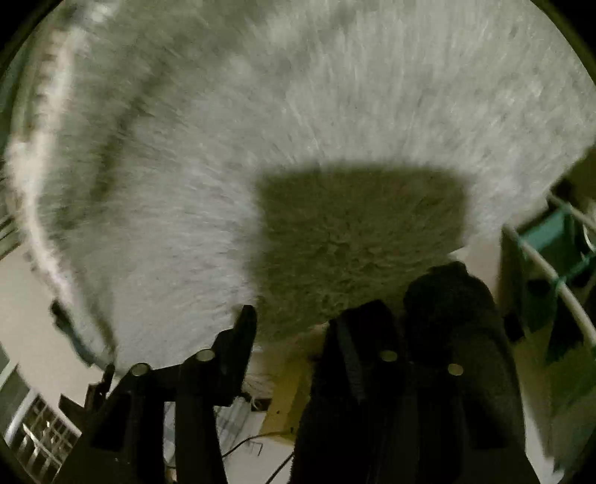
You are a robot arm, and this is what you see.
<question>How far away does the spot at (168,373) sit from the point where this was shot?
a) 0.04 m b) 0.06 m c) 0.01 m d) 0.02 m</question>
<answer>b)</answer>
